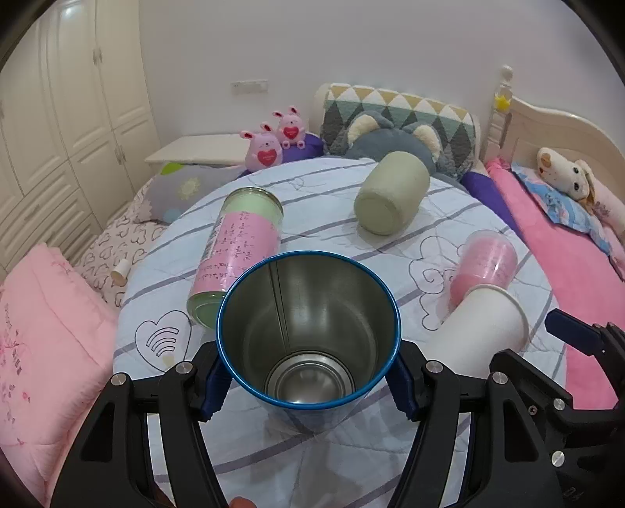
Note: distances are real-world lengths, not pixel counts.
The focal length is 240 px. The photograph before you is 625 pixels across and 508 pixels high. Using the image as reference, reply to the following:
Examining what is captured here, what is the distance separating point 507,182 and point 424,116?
0.457 metres

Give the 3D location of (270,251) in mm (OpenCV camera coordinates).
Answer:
(-30, -5, 194)

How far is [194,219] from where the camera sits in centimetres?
30.4

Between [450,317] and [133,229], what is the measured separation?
1302 mm

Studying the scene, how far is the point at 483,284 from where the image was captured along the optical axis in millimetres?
156

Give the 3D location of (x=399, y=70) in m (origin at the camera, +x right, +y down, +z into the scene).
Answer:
(0.419, -0.850, 0.793)

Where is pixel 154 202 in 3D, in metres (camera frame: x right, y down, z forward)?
(-0.743, -0.266, 0.982)

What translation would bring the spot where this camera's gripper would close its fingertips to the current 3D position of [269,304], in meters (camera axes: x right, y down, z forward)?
(-0.019, -0.010, -0.011)

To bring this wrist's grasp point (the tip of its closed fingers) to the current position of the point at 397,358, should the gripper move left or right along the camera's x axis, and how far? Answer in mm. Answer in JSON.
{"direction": "right", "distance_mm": 35}

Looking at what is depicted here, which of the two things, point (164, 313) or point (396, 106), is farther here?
point (396, 106)

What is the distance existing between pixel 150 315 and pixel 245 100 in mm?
1370

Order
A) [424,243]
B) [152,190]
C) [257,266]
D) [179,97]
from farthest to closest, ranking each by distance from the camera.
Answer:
[179,97] → [152,190] → [424,243] → [257,266]

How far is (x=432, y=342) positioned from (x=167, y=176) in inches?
49.67

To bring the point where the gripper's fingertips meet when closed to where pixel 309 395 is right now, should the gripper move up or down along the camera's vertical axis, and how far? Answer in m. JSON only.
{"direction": "down", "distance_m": 0.044}

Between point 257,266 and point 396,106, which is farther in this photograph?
point 396,106

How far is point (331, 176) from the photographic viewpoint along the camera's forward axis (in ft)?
1.245

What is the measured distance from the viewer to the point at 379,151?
2.571 feet

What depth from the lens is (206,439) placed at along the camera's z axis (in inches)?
4.97

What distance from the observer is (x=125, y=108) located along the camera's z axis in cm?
112.0

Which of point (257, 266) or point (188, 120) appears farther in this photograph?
point (188, 120)

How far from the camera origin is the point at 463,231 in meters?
0.283

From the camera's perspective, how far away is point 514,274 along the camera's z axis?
181mm

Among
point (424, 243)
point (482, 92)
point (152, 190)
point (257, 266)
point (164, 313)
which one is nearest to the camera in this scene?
point (257, 266)

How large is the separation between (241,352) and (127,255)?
3.563 feet

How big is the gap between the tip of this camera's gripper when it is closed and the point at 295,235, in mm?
160

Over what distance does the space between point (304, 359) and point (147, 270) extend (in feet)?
0.720

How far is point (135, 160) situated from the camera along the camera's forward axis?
4.583ft
